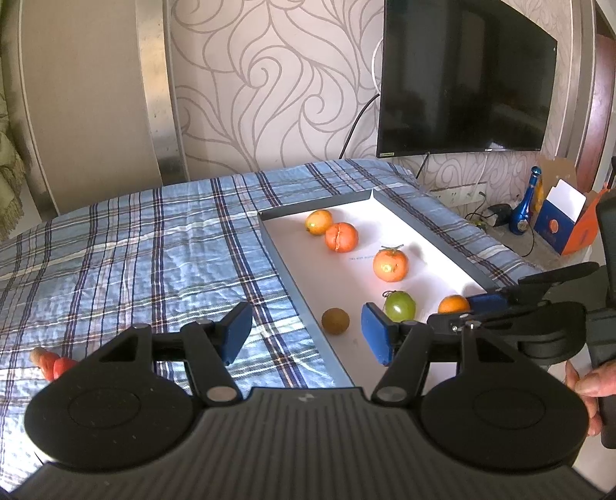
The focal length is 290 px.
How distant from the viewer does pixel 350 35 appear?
544 mm

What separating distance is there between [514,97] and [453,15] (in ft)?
1.385

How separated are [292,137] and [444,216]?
1.314 ft

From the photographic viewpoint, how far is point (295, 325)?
0.862ft

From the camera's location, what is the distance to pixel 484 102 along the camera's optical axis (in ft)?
2.239

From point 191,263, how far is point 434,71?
2.252 feet

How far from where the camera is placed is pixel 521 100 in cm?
72.9

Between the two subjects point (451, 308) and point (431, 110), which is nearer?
point (451, 308)

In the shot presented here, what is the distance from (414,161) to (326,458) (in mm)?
874

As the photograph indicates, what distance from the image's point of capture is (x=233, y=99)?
0.553 m

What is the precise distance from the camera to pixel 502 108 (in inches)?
28.41

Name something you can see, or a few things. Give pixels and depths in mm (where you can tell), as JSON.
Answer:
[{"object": "plaid blanket", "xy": [154, 246], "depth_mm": 365}, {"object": "tray", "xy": [431, 246], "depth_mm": 313}, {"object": "orange box", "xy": [569, 223]}, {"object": "black TV", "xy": [466, 77], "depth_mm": 612}, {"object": "blue bottle", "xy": [525, 204], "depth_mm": 950}, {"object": "kiwi", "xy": [336, 321], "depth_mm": 240}]

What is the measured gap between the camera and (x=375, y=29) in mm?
549

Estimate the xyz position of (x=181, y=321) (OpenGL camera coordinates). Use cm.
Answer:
(-12.7, -8.0, -26.4)

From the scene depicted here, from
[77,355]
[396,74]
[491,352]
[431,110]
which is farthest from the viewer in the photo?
[431,110]

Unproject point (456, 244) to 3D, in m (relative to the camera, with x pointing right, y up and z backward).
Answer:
(0.205, -0.003, -0.362)

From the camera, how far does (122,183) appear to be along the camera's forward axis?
0.510 m

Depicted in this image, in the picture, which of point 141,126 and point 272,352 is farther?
point 141,126
